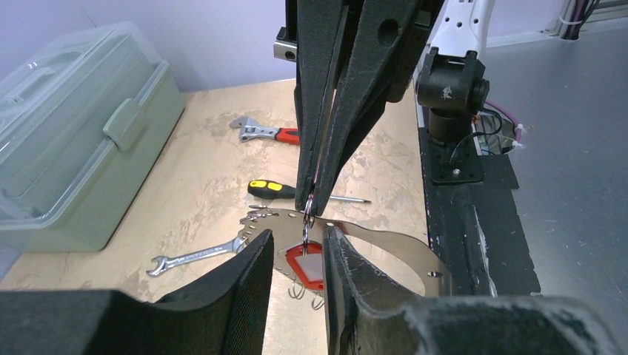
Prompt: Please report the distance between the fingertips and the screwdriver. Report lengths in centimeters. Just the number.
Response: 36.7

Prompt: Please report the distance between the fingertips and the small spanner seen at (171, 262). Report lengths in centimeters. Just the number.
Response: 41.4

